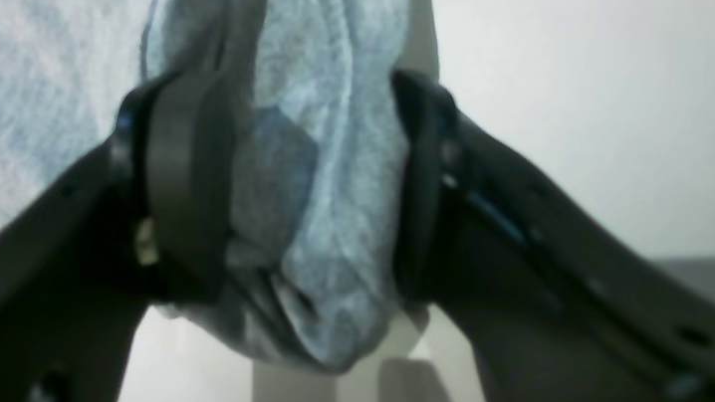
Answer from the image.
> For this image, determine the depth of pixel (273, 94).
~10.9 cm.
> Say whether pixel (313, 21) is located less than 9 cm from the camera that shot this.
Nope.
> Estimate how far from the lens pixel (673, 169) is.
~9.9 cm.
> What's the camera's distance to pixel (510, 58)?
~10.6 cm.
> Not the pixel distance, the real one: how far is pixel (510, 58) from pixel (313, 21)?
~4.0 cm.
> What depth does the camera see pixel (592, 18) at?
~10.1 cm.
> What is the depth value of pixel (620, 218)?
~10.3 cm.
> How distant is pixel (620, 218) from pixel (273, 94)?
~7.0 cm.
